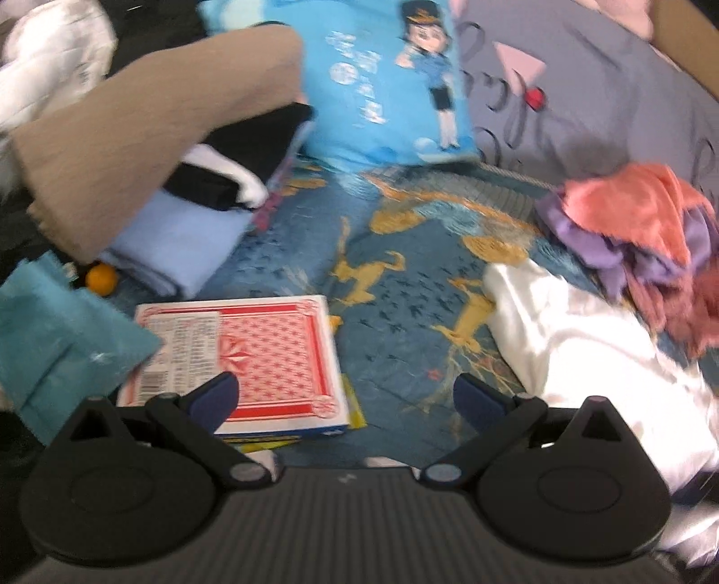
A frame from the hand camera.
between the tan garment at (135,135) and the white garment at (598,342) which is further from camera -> It would be the white garment.
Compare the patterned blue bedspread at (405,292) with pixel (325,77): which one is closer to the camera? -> It's the patterned blue bedspread at (405,292).
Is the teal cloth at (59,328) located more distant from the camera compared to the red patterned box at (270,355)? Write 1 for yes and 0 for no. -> 0
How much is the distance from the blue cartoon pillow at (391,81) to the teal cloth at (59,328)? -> Close to 19.7 inches.
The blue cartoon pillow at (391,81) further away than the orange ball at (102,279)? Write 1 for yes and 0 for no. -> 1
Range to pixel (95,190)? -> Approximately 7.4 inches.
